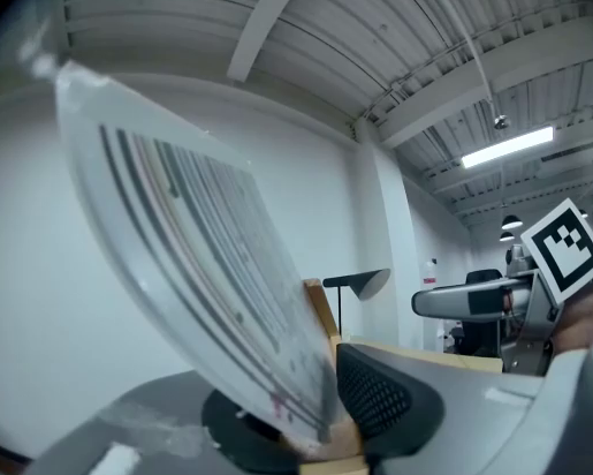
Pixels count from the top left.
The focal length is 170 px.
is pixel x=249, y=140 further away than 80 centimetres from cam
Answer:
Yes
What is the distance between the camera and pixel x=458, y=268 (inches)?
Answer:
Roughly 107.9 inches from the viewpoint.
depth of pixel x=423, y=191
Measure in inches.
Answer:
Its depth is about 87.7 inches.
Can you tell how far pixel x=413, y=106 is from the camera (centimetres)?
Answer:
Looks like 122.1 centimetres.
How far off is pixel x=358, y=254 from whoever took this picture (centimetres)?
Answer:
It's roughly 136.1 centimetres from the lens.
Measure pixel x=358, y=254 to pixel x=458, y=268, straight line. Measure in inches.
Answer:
Somewhere around 127.0 inches.
